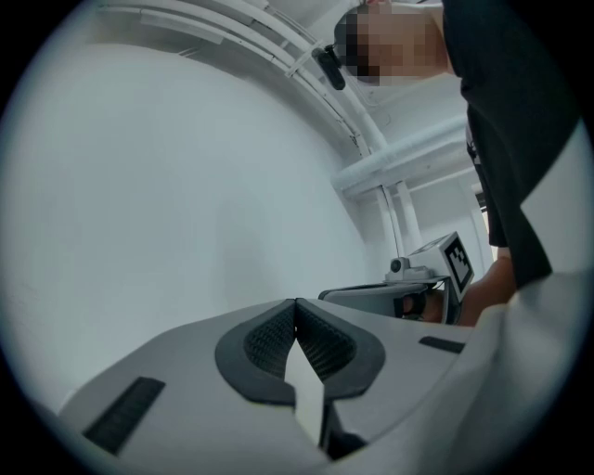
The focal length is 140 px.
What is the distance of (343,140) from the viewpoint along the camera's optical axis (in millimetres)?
1572

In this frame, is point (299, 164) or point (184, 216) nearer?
point (184, 216)

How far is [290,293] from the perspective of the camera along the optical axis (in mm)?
633

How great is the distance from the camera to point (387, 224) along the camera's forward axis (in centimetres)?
104.5

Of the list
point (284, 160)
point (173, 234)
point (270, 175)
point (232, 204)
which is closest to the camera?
point (173, 234)

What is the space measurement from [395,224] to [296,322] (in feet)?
4.016

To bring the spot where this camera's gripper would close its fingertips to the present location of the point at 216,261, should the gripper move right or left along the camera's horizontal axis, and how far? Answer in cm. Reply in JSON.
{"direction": "left", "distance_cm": 29.0}

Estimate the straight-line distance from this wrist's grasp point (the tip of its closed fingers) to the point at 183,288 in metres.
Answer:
0.454

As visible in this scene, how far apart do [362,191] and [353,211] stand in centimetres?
22.5

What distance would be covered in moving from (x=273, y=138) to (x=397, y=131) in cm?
129.4

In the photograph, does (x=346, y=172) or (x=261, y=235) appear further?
(x=346, y=172)

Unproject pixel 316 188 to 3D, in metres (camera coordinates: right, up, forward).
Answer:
(0.147, 0.347, 0.984)

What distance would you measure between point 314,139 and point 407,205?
40.03 inches

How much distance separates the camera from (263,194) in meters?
0.653

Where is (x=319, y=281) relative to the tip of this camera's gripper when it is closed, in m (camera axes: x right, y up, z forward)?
(0.126, -0.211, 0.678)

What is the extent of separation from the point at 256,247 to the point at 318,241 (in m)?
0.418

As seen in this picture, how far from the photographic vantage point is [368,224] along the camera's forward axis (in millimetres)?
1389

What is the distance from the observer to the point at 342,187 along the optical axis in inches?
46.97

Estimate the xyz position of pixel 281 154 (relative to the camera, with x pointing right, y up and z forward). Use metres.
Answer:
(-0.095, 0.519, 0.810)

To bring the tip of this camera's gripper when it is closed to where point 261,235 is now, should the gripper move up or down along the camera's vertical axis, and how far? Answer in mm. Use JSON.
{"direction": "up", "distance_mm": 59}

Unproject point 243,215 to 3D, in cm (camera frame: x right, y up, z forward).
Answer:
(-22.2, 8.7, 56.3)

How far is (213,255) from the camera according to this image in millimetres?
447

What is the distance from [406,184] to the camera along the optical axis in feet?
3.586

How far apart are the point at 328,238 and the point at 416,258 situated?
2.566ft

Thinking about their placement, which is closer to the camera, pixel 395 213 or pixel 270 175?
pixel 270 175

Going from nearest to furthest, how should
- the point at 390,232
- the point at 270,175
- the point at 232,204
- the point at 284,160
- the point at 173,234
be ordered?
the point at 173,234 < the point at 232,204 < the point at 270,175 < the point at 284,160 < the point at 390,232

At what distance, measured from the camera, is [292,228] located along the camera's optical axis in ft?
2.417
